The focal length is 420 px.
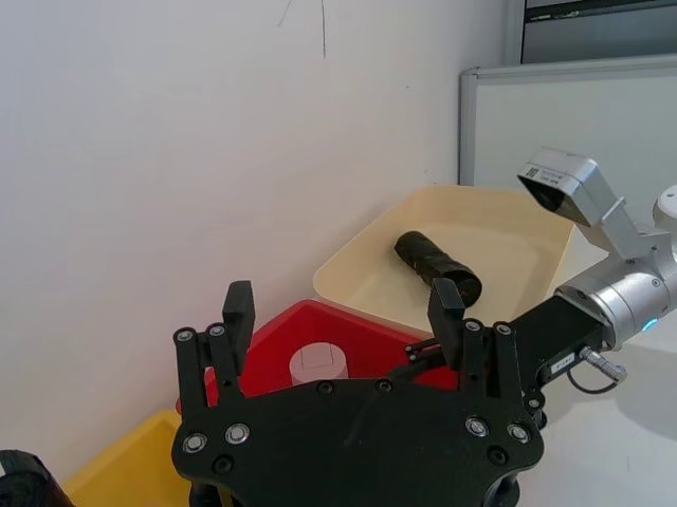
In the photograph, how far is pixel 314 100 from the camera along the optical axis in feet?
1.72

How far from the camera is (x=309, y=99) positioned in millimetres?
517

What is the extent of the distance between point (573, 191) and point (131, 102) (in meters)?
0.34

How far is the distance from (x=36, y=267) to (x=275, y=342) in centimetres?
21.7

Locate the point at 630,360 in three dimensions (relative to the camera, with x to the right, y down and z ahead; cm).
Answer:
(29.9, 10.5, 42.3)

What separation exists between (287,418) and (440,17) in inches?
31.14

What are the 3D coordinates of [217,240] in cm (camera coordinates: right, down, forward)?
(-13.1, -1.9, 45.1)

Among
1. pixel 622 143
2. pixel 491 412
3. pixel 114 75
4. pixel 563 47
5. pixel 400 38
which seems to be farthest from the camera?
pixel 563 47

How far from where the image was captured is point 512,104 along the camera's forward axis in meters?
0.78

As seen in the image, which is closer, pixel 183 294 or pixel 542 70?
pixel 183 294

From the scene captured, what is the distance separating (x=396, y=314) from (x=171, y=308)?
0.27 m

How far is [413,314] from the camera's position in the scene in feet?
1.73

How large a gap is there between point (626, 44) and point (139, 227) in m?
1.00

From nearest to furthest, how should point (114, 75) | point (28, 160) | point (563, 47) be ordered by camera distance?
point (28, 160) → point (114, 75) → point (563, 47)

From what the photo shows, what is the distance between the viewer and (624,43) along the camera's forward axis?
854mm

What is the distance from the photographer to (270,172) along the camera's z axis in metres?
0.49

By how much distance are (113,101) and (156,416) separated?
0.862 feet

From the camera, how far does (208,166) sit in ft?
1.39

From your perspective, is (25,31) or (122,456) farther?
(122,456)

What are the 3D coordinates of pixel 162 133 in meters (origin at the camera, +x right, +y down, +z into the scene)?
(-0.161, -0.114, 0.378)

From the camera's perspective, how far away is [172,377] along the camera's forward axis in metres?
0.44

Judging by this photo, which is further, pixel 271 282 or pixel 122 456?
pixel 271 282

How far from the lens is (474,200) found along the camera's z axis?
0.66 metres
